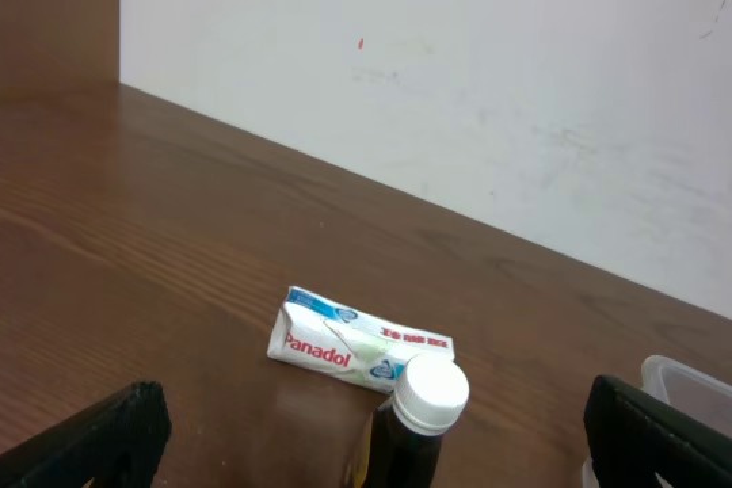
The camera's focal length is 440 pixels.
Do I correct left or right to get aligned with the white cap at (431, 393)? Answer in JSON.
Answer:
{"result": "right"}
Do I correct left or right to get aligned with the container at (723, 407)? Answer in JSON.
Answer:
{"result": "right"}
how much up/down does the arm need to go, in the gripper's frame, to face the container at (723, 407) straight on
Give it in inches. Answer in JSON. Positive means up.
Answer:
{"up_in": -5.1}
